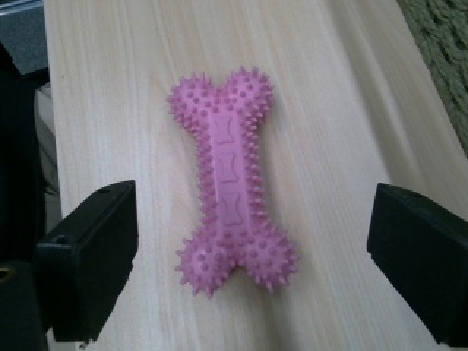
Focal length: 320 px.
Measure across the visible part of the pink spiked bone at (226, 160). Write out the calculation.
Actual span ≈ 9.4 cm
Edges: (219, 87), (236, 265)
Apparent span = √((236 - 219)² + (265 - 87)²) = 179 px
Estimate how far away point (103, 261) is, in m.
0.07
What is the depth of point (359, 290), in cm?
16.2
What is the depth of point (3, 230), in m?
0.24
